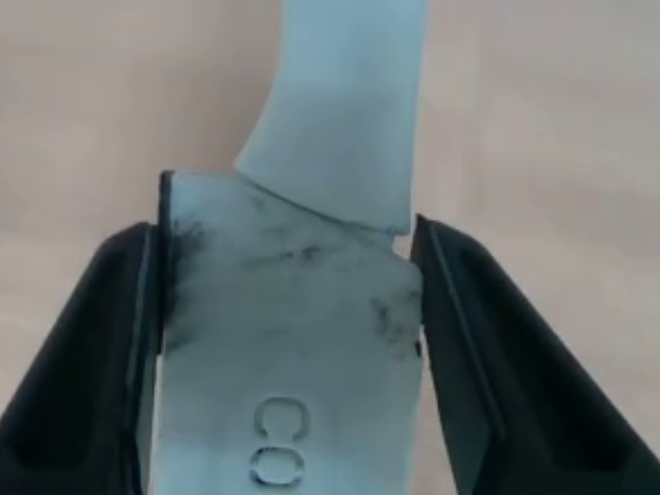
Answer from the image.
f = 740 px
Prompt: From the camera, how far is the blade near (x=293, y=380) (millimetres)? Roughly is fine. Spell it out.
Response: One hundred twenty-two millimetres

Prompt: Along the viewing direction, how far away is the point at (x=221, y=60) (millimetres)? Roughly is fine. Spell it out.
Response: Four hundred fifty-seven millimetres

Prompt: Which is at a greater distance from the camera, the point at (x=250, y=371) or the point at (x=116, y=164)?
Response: The point at (x=116, y=164)

